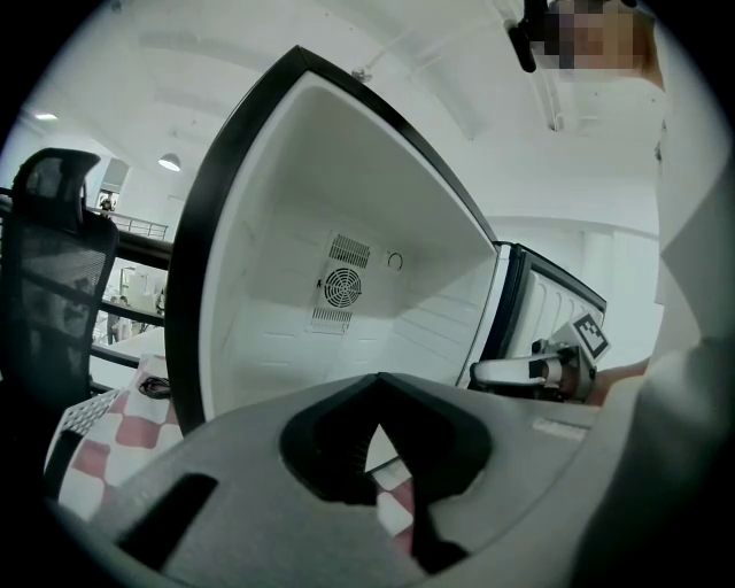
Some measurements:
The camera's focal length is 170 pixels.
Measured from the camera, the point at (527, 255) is 26 centimeters away.
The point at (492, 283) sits 30 centimeters from the camera.
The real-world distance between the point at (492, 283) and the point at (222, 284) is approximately 39 centimeters.
